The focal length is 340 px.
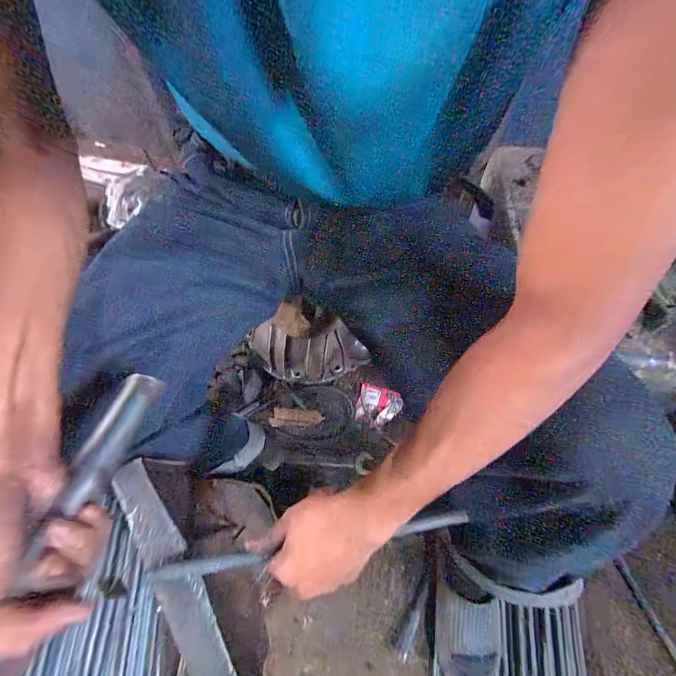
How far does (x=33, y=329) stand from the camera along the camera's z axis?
224 millimetres

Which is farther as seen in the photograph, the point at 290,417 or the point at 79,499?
the point at 290,417

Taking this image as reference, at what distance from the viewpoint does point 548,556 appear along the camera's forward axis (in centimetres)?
40.6

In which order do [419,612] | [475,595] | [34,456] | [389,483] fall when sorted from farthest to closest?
[419,612] > [475,595] > [389,483] > [34,456]

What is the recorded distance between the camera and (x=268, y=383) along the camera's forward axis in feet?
2.654

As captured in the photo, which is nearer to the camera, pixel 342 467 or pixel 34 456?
pixel 34 456

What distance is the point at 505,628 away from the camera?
586 millimetres

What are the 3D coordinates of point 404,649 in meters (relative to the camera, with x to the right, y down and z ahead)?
(0.116, 0.544, 0.590)

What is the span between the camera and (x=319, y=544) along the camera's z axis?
294 mm

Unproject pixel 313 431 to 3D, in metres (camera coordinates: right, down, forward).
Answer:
(-0.057, 0.219, 0.787)

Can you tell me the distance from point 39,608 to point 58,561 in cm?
2.5

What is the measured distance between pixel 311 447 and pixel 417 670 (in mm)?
420

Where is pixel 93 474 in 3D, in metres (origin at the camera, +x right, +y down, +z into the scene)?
(-0.164, 0.092, 0.227)

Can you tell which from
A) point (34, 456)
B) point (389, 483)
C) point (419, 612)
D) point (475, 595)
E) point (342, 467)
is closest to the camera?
point (34, 456)

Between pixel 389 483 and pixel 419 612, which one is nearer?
pixel 389 483

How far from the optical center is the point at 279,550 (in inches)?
12.80

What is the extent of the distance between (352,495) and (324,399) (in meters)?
0.531

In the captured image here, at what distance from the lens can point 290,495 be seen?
2.341 ft

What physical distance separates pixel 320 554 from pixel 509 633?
53.6 centimetres

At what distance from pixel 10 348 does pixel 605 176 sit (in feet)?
1.198

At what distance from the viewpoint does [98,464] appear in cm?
23.2

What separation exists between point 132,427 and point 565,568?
0.483m

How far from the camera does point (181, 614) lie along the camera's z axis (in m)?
0.352
